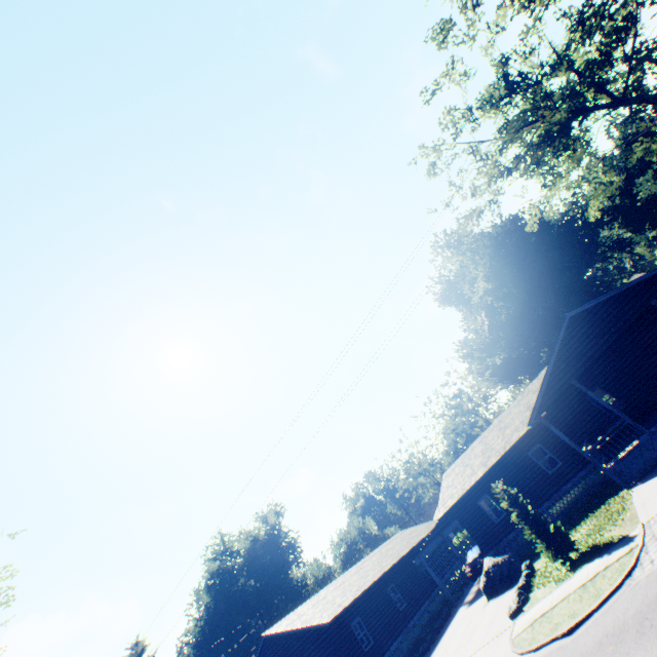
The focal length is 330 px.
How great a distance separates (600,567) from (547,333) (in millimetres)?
30448

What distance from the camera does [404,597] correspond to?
26266 millimetres

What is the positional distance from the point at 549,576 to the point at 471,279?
3223 centimetres

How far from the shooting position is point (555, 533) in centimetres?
1355

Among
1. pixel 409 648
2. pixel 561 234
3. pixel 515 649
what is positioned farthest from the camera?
pixel 561 234

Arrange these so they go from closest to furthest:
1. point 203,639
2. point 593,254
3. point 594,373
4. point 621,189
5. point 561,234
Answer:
point 594,373
point 561,234
point 593,254
point 621,189
point 203,639

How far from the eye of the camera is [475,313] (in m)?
39.7

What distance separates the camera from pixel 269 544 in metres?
71.2

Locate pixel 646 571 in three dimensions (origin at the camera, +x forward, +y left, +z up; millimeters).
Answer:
(8719, -8433, -6444)

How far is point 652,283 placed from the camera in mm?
15375

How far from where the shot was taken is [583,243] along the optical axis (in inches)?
1736

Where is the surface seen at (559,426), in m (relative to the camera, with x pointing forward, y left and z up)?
(20.81, -14.67, -6.21)

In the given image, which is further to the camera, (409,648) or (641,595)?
(409,648)

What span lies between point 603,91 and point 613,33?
163 inches

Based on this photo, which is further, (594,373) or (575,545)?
(594,373)

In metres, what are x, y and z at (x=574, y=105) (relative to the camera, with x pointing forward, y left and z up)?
(15.27, -11.43, 10.38)

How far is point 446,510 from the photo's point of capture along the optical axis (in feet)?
75.9

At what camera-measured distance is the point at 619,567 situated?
384 inches

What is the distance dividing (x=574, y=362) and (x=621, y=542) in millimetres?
8403

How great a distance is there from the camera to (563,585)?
11820 millimetres

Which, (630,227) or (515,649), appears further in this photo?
(630,227)

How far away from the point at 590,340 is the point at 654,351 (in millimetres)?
5740

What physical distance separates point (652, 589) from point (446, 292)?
138 feet
